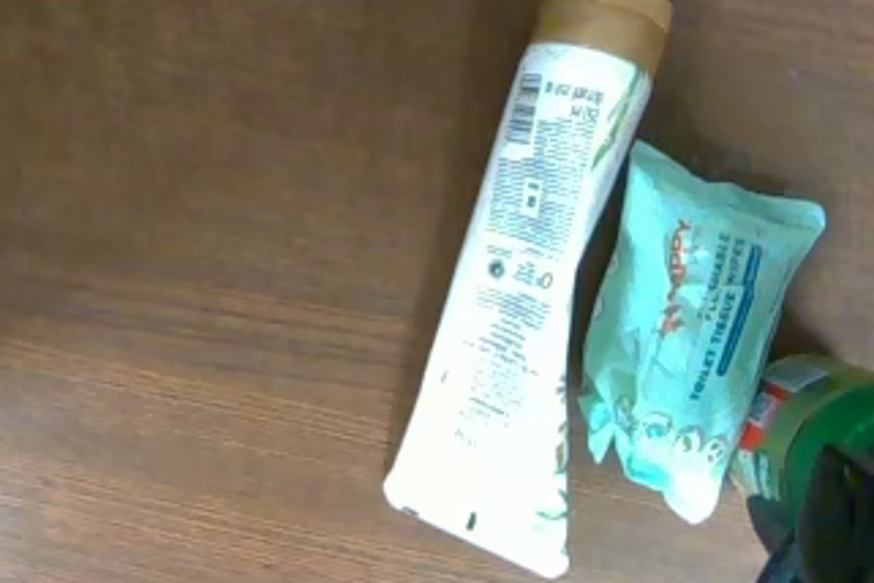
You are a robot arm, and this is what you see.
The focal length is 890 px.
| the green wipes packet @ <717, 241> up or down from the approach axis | down |
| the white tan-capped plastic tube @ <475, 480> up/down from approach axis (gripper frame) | 16.8 centimeters down |
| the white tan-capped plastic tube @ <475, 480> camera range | 32.6 centimeters |
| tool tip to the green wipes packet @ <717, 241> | 25.8 centimeters |
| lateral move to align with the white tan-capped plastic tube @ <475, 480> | 3.8 centimeters to the right |
